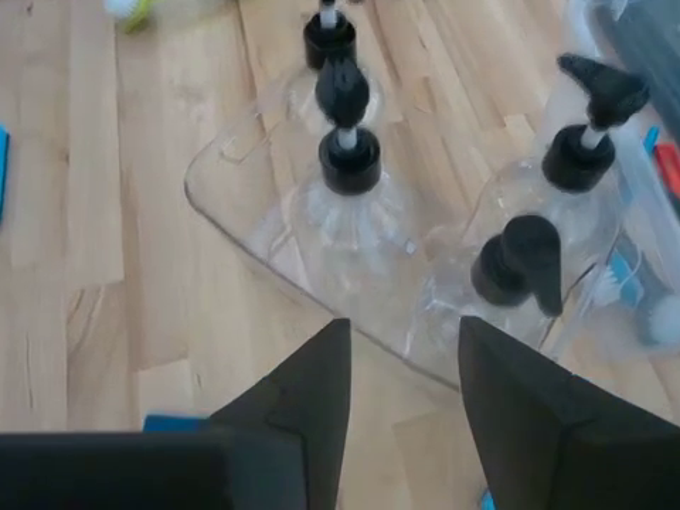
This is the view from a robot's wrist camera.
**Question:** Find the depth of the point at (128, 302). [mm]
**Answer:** 381

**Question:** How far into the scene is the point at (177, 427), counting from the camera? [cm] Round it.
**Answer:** 33

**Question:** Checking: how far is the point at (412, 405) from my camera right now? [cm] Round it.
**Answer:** 34

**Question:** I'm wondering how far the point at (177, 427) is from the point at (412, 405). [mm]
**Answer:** 170

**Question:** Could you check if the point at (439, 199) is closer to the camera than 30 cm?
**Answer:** No.

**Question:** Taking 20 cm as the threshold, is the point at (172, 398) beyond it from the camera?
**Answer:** Yes.

